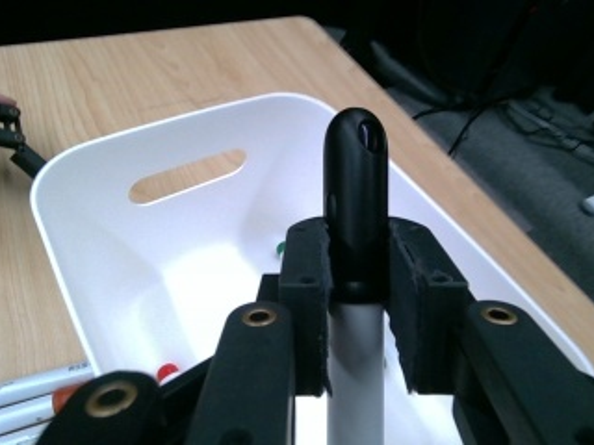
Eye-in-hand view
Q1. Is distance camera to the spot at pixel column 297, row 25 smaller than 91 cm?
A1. Yes

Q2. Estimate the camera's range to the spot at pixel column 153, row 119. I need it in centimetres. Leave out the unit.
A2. 44.9

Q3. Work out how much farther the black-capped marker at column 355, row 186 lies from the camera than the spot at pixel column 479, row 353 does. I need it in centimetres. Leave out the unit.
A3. 3.6

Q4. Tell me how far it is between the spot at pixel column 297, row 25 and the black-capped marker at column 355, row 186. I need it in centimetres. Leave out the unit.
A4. 60.6

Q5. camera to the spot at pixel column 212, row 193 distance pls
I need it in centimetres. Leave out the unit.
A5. 30.1

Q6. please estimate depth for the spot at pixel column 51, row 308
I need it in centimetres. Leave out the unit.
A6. 31.1

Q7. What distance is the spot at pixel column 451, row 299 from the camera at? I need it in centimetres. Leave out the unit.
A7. 7.0

